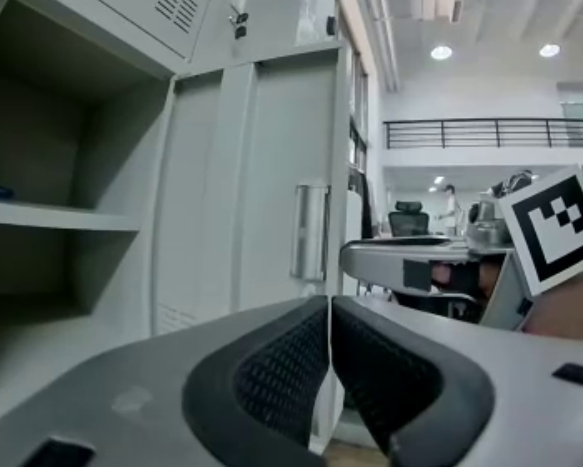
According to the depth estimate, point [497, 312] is 12 centimetres from the camera.
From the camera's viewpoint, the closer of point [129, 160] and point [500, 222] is point [500, 222].
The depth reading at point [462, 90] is 466 centimetres.
